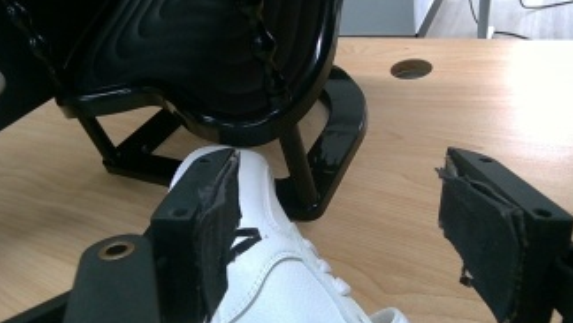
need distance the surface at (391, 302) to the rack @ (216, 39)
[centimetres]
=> Roughly 24.1 centimetres.
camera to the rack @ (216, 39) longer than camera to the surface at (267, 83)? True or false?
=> true
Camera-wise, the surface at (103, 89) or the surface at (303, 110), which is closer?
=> The surface at (303, 110) is nearer the lens.
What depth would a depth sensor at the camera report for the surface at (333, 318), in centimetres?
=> That's 16.1 centimetres.
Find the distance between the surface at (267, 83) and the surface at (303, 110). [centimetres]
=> Just about 3.1 centimetres.
